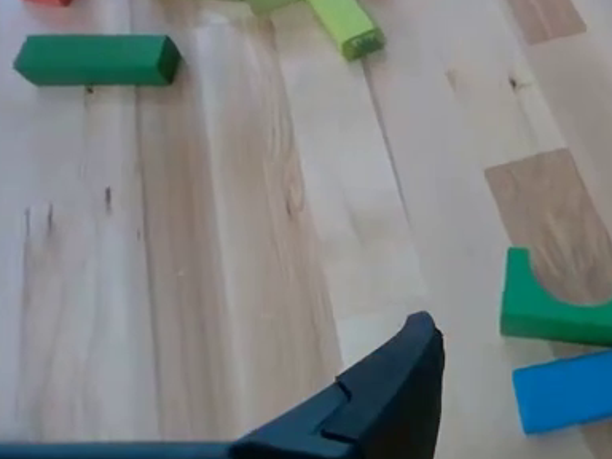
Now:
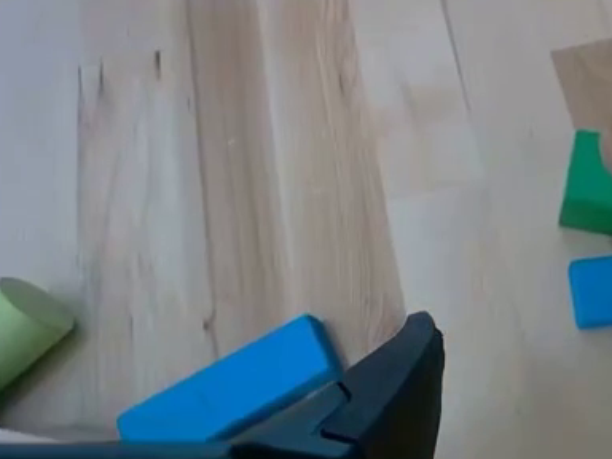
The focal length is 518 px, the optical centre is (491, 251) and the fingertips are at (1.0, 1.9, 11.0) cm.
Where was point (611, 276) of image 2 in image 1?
[554, 381]
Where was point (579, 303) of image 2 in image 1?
[524, 410]
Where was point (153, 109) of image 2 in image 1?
[103, 244]
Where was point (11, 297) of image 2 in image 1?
out of view
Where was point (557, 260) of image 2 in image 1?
[500, 370]
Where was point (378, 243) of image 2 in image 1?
[328, 364]
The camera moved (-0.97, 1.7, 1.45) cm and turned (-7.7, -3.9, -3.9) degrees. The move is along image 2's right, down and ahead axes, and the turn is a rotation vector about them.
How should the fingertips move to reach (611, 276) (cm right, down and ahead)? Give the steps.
Same point in image 1: (554, 381)
Lens distortion: small
Without the rotation = (554, 381) rotated by (7.7, 3.9, 3.9) degrees = (582, 315)
Parallax in y = 315 − 276 = 39 px
Pixels from centre = 315 − 251 = 64 px
Depth = (focal length × move down − pixels from centre × move ahead) ÷ parallax = (518 × 1.7 − 64 × 1.45) ÷ 39 = (880.6 − 92.8) ÷ 39 = 787.8 ÷ 39 = 20.2 cm
Right of the camera = (x − centre x) × depth ÷ focal length = (611 − 491) × 20.2 ÷ 518 = 4.7 cm
Down from the camera = (y − centre y) × depth ÷ focal length = (276 − 251) × 20.2 ÷ 518 = 1.0 cm
From the fingertips = (right, down, depth) − fingertips = (4.7, 1.0, 20.2) − (1.0, 1.9, 11.0) = (3.7, -0.9, 9.2) cm
Is that point where the fingertips would close? no
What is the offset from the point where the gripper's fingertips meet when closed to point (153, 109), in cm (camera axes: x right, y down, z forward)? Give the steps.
Same point in image 1: (103, 244)
Lens distortion: small
Without the rotation = (103, 244) rotated by (7.7, 3.9, 3.9) degrees = (154, 151)
Parallax in y = 151 − 109 = 42 px
Pixels from centre = 151 − 251 = -100 px
Depth = (focal length × move down − pixels from centre × move ahead) ÷ parallax = (518 × 1.7 − (-100) × 1.45) ÷ 42 = (880.6 − (-145)) ÷ 42 = 1025.6 ÷ 42 = 24.4 cm
Right of the camera ≈ -16.1 cm
Down from the camera ≈ -6.8 cm
From the fingertips = (right, down, depth) − fingertips = (-16.1, -6.8, 24.4) − (1.0, 1.9, 11.0) = (-17.1, -8.7, 13.4) cm
Is that point where the fingertips would close? no
